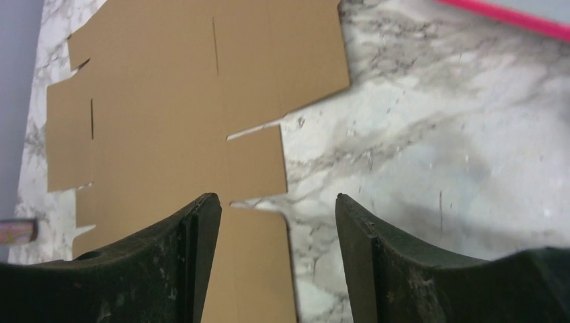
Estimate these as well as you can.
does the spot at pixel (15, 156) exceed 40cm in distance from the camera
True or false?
true
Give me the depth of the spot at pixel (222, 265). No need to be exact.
25cm
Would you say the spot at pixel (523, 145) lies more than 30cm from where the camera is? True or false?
false
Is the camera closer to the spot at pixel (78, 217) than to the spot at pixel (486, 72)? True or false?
false
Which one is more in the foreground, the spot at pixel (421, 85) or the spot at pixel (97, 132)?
the spot at pixel (421, 85)
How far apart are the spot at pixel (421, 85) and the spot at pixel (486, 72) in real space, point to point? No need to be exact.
3cm
